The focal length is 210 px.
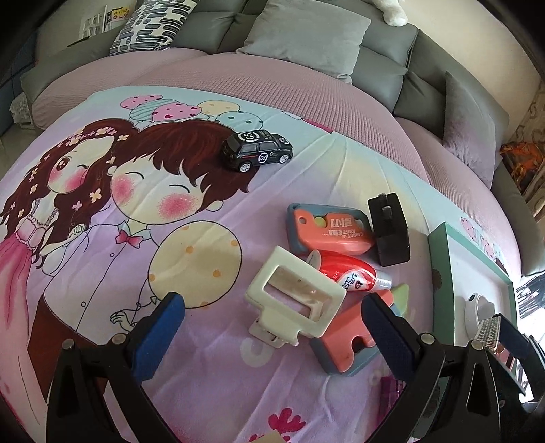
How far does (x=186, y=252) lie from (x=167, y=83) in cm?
38.1

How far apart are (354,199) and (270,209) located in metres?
0.092

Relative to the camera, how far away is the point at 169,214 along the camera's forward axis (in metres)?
0.144

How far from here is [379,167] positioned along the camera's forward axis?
252 mm

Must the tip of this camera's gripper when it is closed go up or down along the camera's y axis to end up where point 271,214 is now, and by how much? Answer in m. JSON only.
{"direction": "up", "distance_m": 0.050}

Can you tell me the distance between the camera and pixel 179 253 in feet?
0.435

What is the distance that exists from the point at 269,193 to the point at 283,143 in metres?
0.060

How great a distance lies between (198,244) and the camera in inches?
5.47

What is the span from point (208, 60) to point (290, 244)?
0.581m

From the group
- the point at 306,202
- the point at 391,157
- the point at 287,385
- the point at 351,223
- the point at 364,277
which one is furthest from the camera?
the point at 391,157

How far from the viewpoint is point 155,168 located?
0.518ft

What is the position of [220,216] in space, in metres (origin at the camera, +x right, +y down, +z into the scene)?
(-0.038, -0.013, 0.152)

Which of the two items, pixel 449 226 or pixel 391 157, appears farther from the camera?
pixel 391 157

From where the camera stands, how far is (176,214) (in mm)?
145

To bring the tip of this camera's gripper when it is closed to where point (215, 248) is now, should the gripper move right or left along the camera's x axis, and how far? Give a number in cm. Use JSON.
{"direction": "left", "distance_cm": 3.8}

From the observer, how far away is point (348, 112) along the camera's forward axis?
1.197 feet

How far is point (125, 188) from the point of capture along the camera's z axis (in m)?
0.143

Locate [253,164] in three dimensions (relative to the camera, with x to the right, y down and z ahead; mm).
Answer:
(-16, -64, 181)

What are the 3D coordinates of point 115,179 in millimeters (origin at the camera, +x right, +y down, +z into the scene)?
(-139, -49, 143)

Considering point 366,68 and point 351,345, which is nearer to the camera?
point 351,345

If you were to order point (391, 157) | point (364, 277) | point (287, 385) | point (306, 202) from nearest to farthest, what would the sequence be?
point (287, 385) → point (364, 277) → point (306, 202) → point (391, 157)

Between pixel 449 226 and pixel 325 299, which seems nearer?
pixel 325 299

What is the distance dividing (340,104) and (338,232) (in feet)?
1.252

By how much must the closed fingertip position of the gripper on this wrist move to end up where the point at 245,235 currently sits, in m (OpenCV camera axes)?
(-0.019, -0.034, 0.020)

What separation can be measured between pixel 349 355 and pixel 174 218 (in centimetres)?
15.1

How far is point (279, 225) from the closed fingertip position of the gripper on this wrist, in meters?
0.052

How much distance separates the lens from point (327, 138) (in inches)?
10.14
